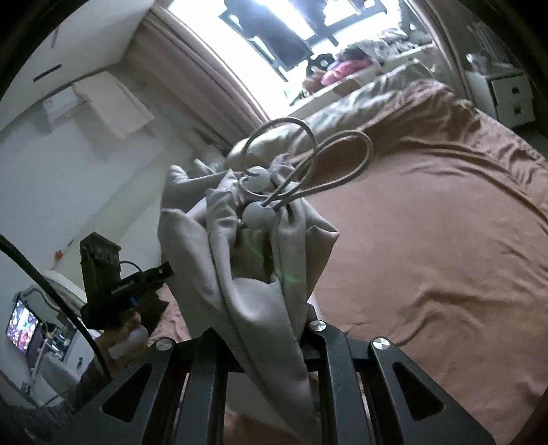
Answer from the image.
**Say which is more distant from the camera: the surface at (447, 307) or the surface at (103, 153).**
That's the surface at (103, 153).

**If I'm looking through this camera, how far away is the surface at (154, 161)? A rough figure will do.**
1.4 meters, roughly.

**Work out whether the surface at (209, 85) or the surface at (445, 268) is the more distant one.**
The farther one is the surface at (209, 85).

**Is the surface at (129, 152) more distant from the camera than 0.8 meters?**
yes

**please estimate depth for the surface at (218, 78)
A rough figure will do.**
1.3 meters from the camera.

